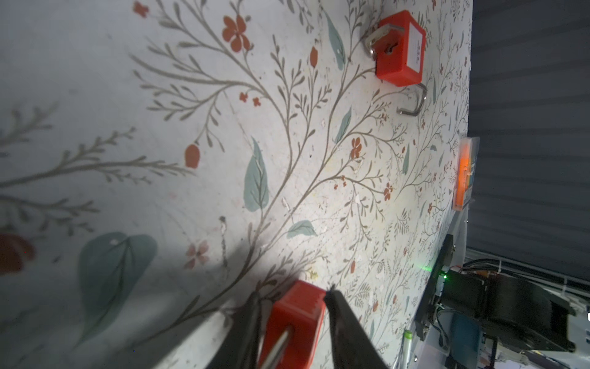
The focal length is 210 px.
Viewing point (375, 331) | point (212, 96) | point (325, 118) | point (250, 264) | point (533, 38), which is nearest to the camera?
point (212, 96)

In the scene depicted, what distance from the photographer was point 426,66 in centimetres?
24.0

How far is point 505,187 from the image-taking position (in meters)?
0.513

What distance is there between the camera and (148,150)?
0.071 meters

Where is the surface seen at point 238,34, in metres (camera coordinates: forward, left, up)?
(0.087, 0.024, 0.059)

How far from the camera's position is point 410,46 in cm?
15.5

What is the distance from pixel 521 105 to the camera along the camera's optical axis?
1.372 feet

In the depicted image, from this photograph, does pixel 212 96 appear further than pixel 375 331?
No

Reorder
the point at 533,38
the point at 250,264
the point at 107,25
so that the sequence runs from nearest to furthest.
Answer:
the point at 107,25, the point at 250,264, the point at 533,38

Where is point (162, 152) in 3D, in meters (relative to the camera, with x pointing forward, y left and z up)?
(0.074, 0.047, 0.011)

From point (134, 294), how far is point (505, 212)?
30.45 inches

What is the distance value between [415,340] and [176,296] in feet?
1.403

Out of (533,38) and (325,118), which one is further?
(533,38)

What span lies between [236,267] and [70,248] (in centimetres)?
5.8

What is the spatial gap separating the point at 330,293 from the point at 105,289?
8.2cm

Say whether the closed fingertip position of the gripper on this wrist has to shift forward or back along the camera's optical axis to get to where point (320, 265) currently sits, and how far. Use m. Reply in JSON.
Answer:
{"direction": "forward", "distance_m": 0.052}

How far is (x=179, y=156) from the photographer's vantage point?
0.077 meters

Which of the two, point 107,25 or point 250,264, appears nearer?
point 107,25

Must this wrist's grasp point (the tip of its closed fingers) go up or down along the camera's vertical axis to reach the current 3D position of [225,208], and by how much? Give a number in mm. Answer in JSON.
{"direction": "up", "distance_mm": 41}

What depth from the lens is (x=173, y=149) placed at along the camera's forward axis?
76 millimetres

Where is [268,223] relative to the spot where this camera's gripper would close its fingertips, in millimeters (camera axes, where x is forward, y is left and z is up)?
(16, 13, 32)

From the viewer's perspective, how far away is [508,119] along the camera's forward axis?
1.454 ft

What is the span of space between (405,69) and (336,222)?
118 mm

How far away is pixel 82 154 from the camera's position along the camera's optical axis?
0.198 feet

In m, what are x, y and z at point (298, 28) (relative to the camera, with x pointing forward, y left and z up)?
(0.108, -0.002, 0.076)

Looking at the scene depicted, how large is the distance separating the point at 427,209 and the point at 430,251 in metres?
0.096

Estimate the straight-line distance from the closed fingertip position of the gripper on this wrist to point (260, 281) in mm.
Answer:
25
